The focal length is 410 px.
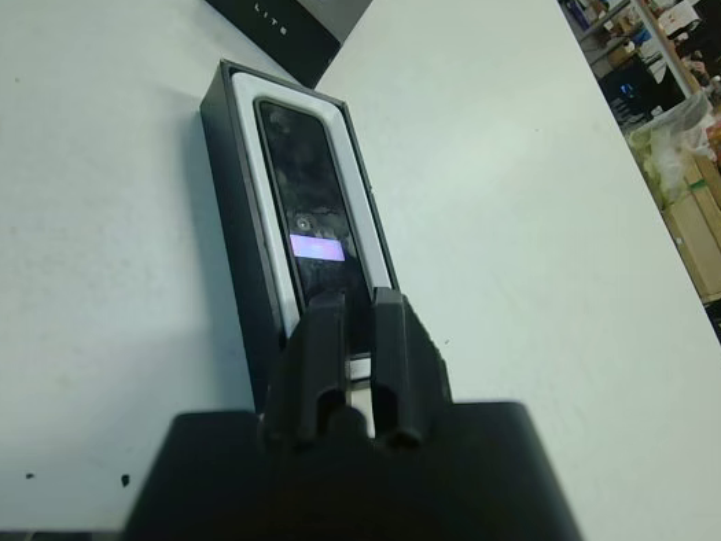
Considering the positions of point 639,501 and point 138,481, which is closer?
point 138,481

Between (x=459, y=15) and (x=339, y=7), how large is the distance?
21.4cm

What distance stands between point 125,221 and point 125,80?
0.049m

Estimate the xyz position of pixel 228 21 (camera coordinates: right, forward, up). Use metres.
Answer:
(-0.052, 0.171, 0.098)

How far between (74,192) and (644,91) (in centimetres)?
410.3

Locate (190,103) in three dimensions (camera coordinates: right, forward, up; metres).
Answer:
(-0.056, 0.141, 0.055)

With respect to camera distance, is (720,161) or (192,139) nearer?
(192,139)

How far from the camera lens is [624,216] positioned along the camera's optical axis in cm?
41.7

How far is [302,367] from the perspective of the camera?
0.083 metres

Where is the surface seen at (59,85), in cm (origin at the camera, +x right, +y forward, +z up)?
(-8.2, 11.6, 5.0)

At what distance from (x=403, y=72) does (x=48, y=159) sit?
0.196 meters

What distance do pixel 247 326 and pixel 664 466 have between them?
0.946 feet

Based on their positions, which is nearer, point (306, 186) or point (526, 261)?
point (306, 186)

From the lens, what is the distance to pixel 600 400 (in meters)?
0.233

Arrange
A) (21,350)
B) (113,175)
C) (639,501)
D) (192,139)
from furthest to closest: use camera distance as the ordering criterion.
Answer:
(639,501) → (192,139) → (113,175) → (21,350)

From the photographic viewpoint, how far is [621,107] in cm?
335.5

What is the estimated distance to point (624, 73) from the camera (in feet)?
11.052

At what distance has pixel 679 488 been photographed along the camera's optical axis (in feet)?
0.828

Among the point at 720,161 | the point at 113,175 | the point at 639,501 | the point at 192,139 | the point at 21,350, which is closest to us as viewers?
the point at 21,350

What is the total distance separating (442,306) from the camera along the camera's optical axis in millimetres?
179

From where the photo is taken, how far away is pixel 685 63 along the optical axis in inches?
119.01

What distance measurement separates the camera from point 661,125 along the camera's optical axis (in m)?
2.134

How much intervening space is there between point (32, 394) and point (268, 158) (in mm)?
83
